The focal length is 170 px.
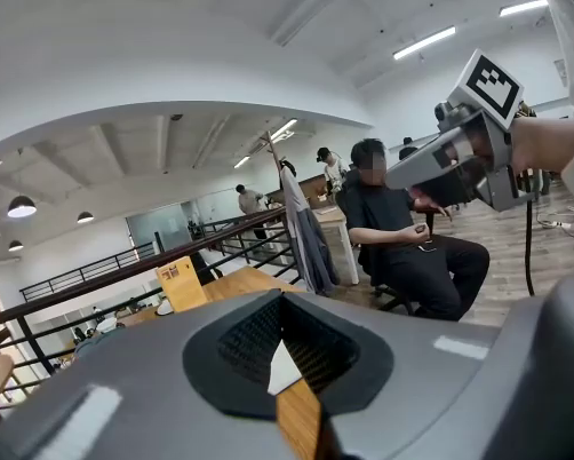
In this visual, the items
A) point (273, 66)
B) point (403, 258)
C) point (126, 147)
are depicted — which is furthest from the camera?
point (126, 147)

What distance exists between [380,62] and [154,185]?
24.812 ft

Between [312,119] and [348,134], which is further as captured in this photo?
[348,134]

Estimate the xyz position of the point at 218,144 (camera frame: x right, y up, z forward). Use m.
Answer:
(-2.255, 2.795, 4.988)

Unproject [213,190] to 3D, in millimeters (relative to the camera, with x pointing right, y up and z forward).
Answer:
(-2817, 1470, 6082)

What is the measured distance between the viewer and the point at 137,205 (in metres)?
4.63

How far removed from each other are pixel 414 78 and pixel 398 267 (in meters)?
4.58

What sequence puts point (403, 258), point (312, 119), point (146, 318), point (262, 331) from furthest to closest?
point (312, 119) → point (403, 258) → point (146, 318) → point (262, 331)

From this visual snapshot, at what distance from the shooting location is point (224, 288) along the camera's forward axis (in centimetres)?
87.6

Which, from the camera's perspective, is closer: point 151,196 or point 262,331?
point 262,331

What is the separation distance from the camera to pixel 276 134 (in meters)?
4.56

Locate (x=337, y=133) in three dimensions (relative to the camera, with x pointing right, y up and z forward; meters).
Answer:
(1.556, 2.843, 4.532)

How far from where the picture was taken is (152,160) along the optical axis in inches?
176.58

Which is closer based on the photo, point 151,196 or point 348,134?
point 348,134

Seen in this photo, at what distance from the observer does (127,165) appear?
391.6 centimetres

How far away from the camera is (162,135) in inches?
128.33

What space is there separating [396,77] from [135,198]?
27.750ft

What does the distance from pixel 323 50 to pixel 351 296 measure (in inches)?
160.52

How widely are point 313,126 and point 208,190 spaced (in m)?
4.46

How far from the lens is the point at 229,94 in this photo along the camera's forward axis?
1349mm

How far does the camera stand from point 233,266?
3486 mm

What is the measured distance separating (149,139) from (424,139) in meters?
6.90

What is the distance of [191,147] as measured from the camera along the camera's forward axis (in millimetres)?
4598
